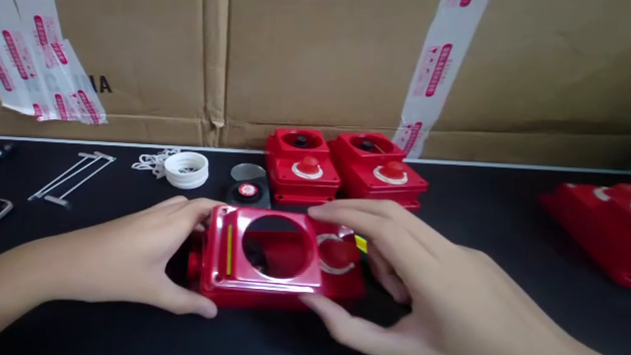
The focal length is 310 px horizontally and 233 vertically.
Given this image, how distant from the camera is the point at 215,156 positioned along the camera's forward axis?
0.41 metres

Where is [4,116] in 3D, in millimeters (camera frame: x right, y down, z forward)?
(-434, -101, 326)

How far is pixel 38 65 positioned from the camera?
11.04 inches

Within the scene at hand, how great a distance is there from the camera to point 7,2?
0.21 m

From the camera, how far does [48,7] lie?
227 millimetres

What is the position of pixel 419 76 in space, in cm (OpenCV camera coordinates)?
(12.0, -15.9, 40.8)

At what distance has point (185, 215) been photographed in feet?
0.82

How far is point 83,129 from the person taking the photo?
0.38 meters

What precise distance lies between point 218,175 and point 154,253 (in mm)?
192

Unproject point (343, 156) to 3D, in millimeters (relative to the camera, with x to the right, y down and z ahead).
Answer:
(31, -35, 413)

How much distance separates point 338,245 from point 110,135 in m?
0.36

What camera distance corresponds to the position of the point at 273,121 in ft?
1.42

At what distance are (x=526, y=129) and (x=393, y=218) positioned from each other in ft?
1.22

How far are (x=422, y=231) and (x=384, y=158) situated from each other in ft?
0.65

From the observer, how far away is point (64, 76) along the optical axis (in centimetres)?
30.0

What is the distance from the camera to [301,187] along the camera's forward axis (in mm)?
374

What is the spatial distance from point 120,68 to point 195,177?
0.20 metres

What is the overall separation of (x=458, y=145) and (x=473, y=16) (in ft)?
0.74
